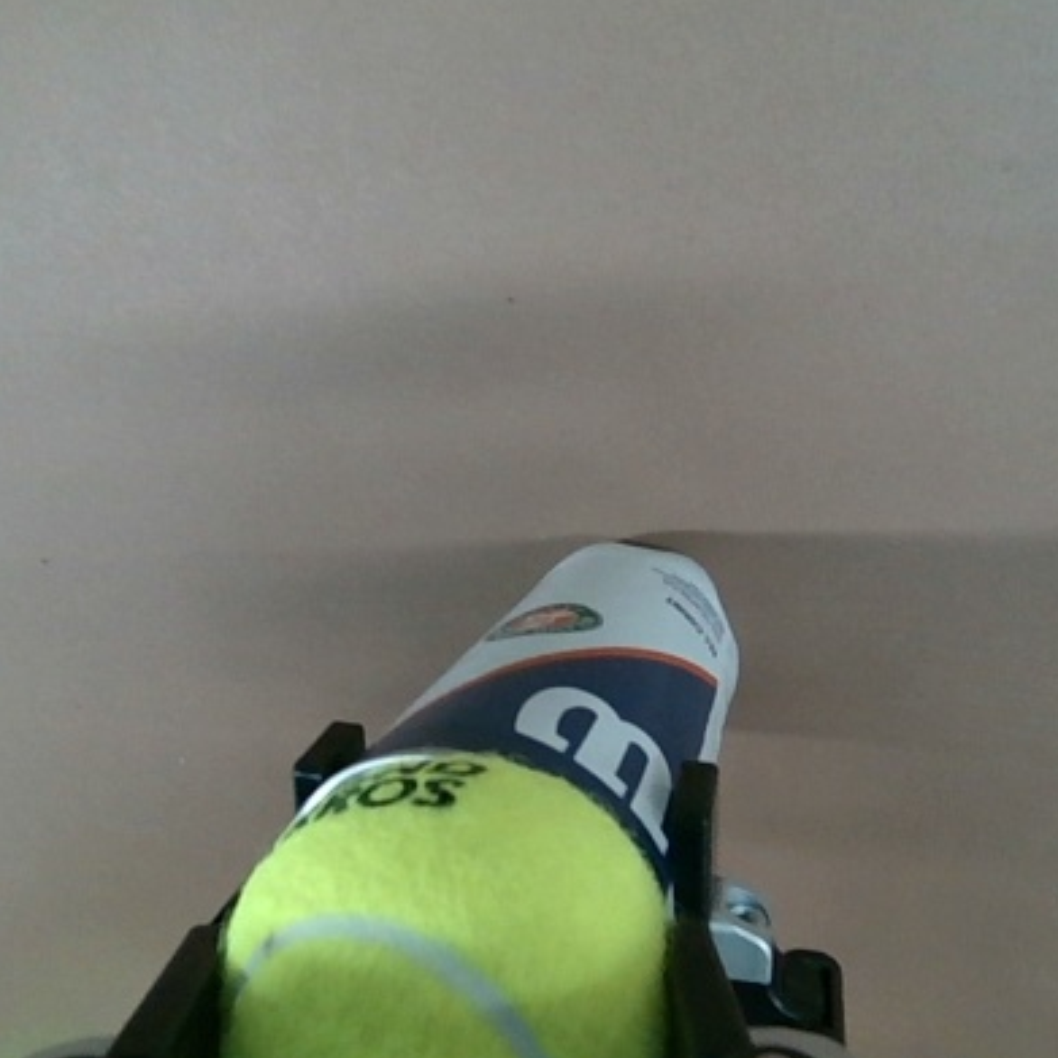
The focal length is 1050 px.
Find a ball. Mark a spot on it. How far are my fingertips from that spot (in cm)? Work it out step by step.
Where the fingertips would meet: pixel (449, 964), depth ≈ 16.4 cm
Ball: pixel (447, 937), depth ≈ 12.3 cm
Ahead = object depth - fingertip depth = 12.3 - 16.4 = -4.1 cm
Right of the fingertips ≈ 0.3 cm
Down from the fingertips ≈ -1.8 cm
Straight-line distance = sqrt(ahead^2 + right^2 + down^2) = sqrt((-4.1)^2 + 0.3^2 + (-1.8)^2) = 4.5 cm
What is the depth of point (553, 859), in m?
0.133
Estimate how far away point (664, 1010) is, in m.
0.135
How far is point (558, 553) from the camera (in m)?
0.375
